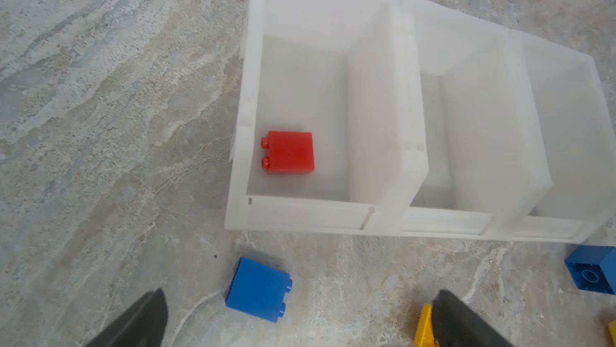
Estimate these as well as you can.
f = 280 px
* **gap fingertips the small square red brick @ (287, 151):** 13.9 centimeters
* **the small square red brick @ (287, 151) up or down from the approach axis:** down
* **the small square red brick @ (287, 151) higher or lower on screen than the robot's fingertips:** higher
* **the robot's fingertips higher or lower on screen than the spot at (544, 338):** higher
